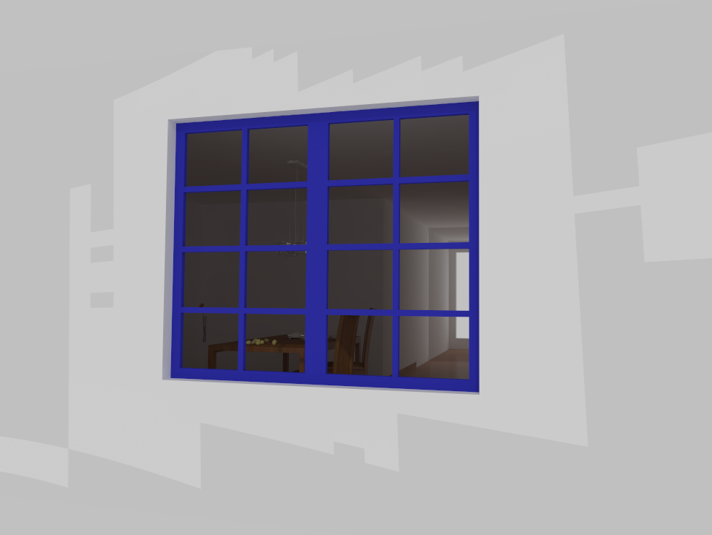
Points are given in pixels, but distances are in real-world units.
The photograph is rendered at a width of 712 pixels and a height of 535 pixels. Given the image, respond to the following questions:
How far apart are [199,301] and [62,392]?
558 cm

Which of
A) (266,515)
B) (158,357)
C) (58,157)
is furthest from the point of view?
(58,157)

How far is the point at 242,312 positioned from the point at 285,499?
0.99 metres

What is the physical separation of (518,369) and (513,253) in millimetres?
540

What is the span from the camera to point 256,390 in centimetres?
333

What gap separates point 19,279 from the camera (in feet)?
12.4

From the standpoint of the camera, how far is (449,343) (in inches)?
585

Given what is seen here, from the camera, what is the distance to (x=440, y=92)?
314cm

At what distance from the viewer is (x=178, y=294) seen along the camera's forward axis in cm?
357

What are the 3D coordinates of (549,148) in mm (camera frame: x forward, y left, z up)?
(2987, -906, 555)

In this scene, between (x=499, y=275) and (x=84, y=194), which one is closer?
(x=499, y=275)

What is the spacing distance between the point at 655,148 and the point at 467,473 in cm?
171

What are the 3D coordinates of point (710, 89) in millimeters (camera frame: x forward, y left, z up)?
(2813, -1560, 784)

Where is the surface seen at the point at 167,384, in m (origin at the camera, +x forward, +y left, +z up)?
(3.47, 1.02, -0.64)

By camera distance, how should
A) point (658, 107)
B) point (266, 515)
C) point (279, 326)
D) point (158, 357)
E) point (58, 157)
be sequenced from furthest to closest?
point (279, 326) → point (58, 157) → point (158, 357) → point (266, 515) → point (658, 107)

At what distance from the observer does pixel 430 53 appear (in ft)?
10.4

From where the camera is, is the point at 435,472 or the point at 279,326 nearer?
the point at 435,472

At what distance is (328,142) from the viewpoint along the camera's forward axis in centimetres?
338

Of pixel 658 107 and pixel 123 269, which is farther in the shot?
pixel 123 269

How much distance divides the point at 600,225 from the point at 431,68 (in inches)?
43.7

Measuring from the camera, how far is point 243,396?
3.35 m

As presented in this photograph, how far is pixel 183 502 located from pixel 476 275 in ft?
6.42

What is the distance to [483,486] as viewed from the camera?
9.83ft
